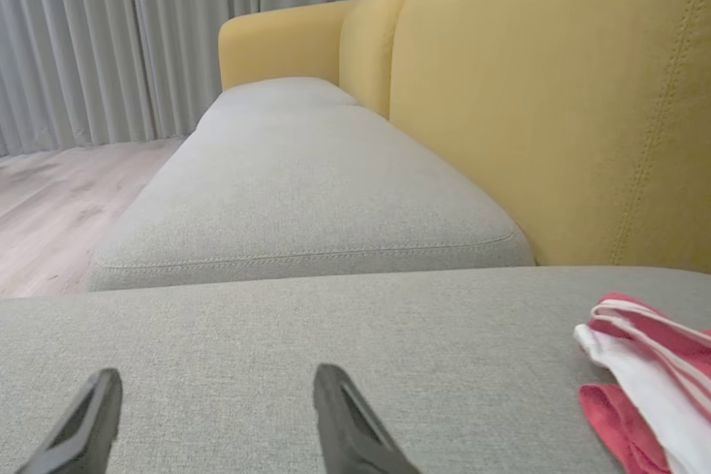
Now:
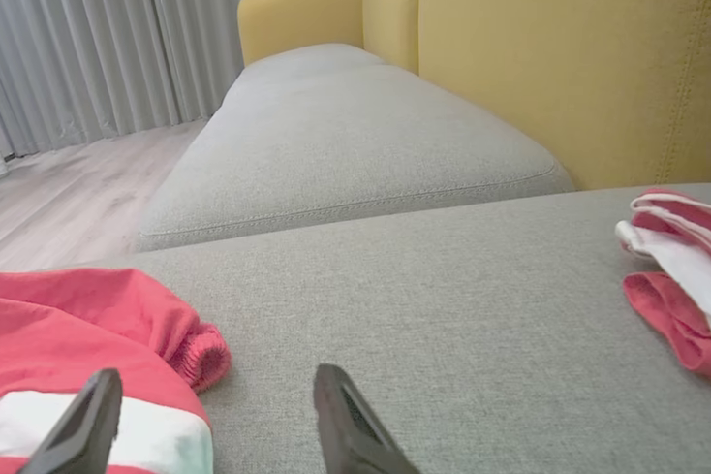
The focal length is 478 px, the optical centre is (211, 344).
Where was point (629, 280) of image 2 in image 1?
[585, 389]
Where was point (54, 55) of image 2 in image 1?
[32, 60]
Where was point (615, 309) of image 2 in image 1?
[570, 422]
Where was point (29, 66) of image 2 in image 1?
[5, 68]
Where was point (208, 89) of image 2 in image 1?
[186, 108]
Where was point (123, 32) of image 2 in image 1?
[104, 44]
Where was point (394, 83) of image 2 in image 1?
[364, 128]
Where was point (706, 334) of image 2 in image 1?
[663, 468]
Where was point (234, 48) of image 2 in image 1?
[214, 71]
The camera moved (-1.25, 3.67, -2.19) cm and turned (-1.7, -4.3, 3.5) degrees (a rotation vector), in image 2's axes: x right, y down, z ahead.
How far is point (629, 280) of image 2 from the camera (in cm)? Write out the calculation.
Match in image 1: (585, 389)
Lens distortion: too large to triangulate
Estimated depth ≈ 23.6 cm
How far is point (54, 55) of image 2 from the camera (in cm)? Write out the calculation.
Match in image 1: (32, 60)
Lens distortion: small
With the camera's turn undone = (32, 60) rotated by (1.7, 4.3, -3.5) degrees = (52, 59)
Parallax in y = 59 - 55 = 4 px, too small to triangulate
Estimated depth ≈ 334.9 cm
